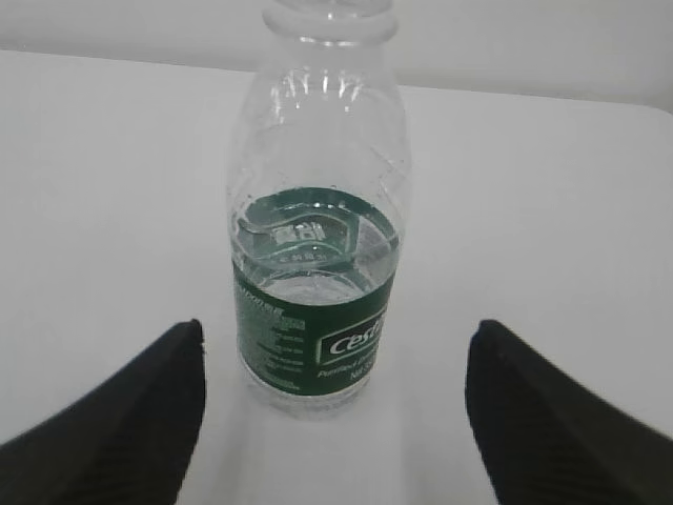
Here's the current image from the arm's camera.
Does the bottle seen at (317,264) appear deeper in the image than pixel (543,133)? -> no
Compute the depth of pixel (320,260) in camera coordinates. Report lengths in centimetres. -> approx. 15.8 centimetres
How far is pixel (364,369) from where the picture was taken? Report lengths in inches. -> approx. 8.0 inches
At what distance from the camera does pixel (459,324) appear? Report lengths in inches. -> approx. 10.4 inches
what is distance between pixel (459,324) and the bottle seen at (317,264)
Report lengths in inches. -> approx. 5.1 inches
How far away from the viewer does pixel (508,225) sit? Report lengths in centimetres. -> approx. 32.1 centimetres
